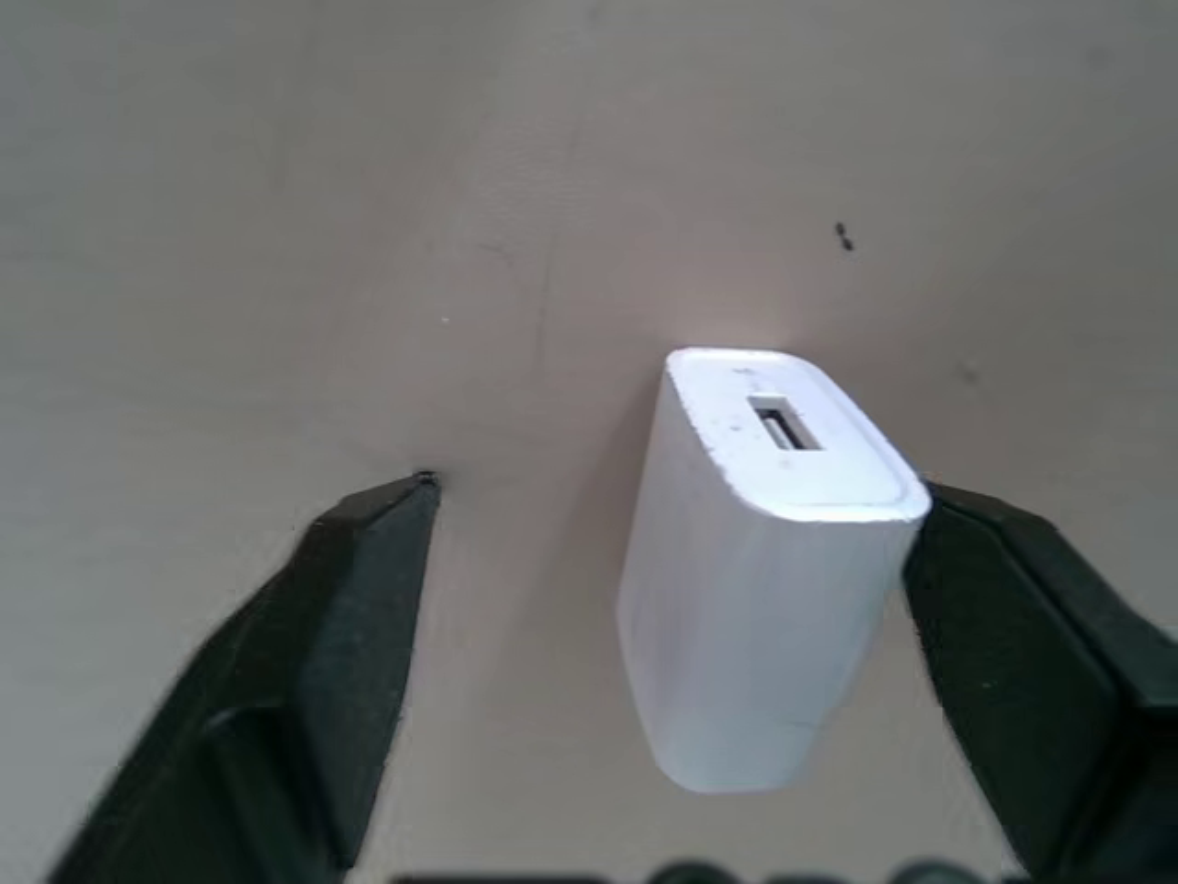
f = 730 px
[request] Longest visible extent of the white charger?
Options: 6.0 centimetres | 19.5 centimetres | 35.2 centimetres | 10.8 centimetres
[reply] 6.0 centimetres
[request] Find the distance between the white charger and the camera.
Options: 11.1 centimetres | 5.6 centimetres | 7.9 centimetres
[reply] 7.9 centimetres
